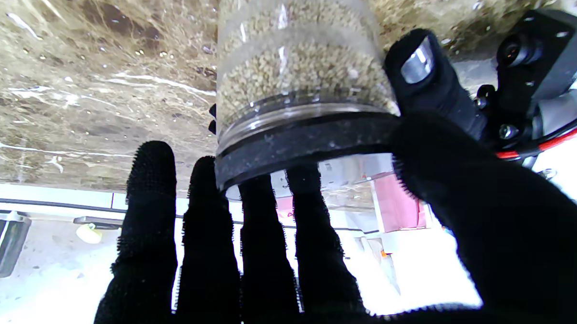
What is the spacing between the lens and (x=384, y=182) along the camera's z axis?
1.354 ft

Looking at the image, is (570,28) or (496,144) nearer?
(570,28)

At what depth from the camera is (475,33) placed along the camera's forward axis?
0.575ft

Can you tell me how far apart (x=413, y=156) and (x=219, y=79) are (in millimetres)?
81

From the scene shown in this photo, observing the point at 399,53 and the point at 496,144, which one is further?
the point at 496,144

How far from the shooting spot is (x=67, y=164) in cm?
32.5

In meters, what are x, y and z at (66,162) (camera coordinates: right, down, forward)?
(-0.285, 0.001, 0.318)

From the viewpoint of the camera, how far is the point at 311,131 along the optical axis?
0.080 meters

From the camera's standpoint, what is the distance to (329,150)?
79 millimetres

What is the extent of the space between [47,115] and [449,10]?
316 millimetres

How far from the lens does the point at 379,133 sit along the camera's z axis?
8.1 cm

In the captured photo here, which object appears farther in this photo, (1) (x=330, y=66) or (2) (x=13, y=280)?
(2) (x=13, y=280)

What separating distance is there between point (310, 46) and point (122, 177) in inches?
15.79

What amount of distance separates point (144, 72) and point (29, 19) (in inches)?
2.48

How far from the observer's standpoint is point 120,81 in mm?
185

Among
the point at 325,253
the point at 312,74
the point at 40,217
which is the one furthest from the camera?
the point at 40,217

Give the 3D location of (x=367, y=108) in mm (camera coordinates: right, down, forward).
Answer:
(25, -17, 86)

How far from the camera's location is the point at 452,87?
0.361ft

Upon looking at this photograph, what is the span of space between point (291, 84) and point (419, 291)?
123.9 centimetres

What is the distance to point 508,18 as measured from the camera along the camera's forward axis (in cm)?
16.6

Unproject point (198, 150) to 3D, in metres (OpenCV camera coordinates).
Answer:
(-0.110, -0.014, 0.316)

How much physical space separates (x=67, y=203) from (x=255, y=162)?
23.78 inches

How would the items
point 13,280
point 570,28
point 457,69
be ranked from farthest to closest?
1. point 13,280
2. point 457,69
3. point 570,28
